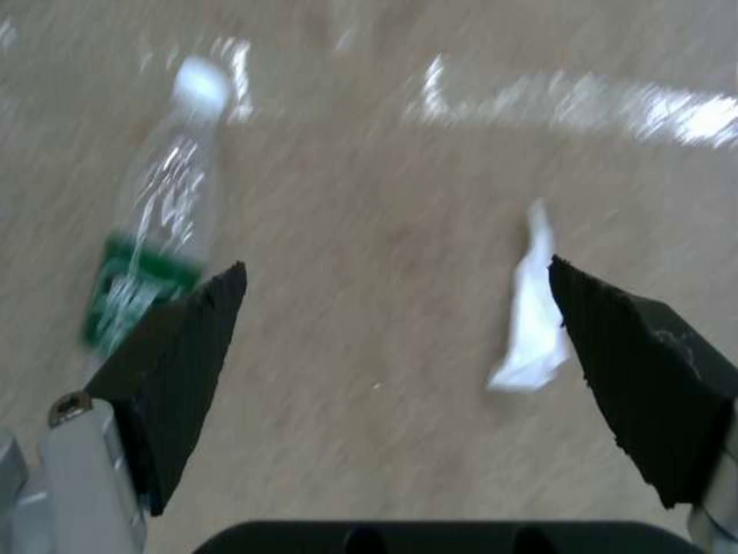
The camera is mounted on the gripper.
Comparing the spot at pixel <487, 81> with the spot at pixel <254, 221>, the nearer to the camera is the spot at pixel <254, 221>.
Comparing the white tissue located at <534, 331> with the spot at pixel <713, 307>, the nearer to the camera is the white tissue located at <534, 331>.
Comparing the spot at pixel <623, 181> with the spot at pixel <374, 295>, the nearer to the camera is the spot at pixel <374, 295>.
